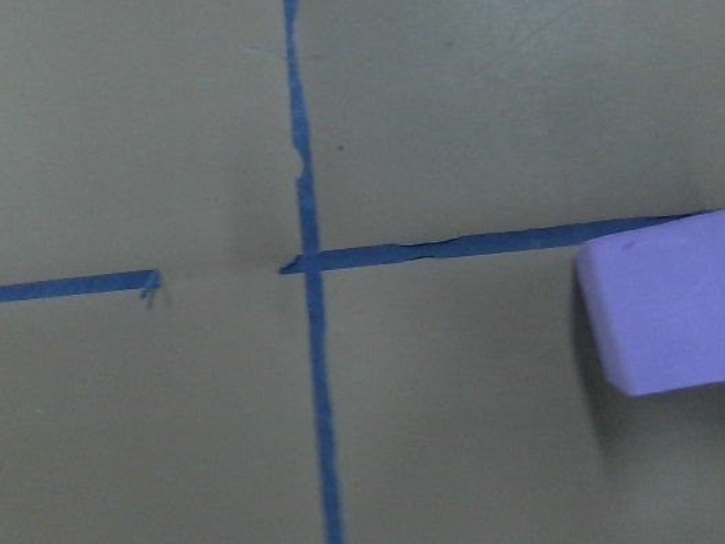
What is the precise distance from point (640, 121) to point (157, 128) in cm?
24.6

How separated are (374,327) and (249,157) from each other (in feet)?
0.360

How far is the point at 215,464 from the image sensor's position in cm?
33.1

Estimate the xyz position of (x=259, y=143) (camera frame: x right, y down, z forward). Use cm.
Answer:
(-5.4, -6.7, 33.1)

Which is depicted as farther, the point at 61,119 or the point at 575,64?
the point at 61,119

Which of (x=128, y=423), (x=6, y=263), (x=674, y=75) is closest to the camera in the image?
(x=674, y=75)

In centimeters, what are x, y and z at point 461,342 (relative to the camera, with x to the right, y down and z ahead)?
(4.9, 3.5, 31.4)

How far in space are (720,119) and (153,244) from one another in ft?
0.939

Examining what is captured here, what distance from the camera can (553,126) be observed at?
1.013 feet

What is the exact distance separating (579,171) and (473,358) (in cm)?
10.2

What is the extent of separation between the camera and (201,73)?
13.52 inches

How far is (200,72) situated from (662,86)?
0.231 metres

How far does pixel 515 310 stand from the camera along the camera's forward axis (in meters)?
0.309

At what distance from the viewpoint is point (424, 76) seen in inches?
12.69

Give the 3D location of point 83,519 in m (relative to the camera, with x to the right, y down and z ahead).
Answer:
(-0.158, 0.141, 0.353)

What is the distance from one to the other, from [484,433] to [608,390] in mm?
61

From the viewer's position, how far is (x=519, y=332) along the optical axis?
0.308 metres

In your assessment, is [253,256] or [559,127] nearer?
[559,127]

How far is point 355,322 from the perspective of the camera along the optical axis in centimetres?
32.4

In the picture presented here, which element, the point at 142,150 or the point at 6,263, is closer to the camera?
the point at 142,150

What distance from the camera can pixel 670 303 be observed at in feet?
0.890

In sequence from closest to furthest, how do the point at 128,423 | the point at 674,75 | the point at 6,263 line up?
the point at 674,75, the point at 128,423, the point at 6,263

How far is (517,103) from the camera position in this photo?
1.027ft
